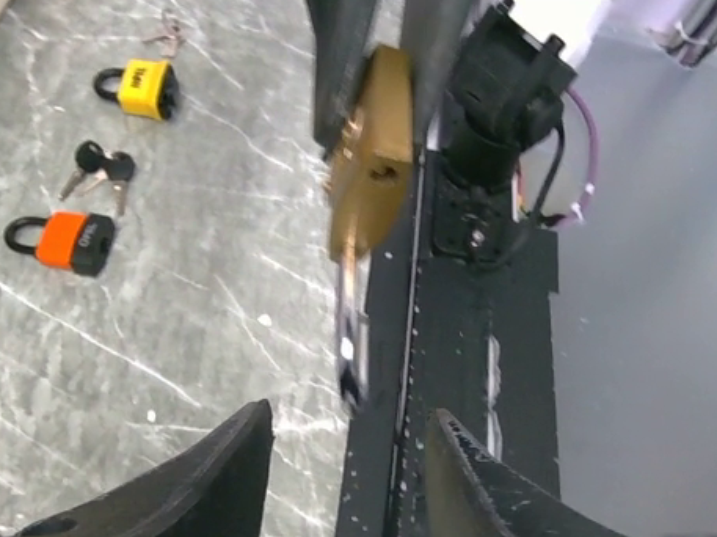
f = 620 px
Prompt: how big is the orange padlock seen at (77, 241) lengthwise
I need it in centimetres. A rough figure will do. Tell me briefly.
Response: Approximately 8cm.

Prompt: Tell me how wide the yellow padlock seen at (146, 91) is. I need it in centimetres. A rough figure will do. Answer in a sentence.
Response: I'd say 5cm.

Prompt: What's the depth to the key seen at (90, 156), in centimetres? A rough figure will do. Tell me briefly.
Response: Somewhere near 48cm.

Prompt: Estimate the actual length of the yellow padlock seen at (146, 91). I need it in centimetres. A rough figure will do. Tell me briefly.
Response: Roughly 7cm.

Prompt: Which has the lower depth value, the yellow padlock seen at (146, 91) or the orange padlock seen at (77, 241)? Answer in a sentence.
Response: The orange padlock is closest.

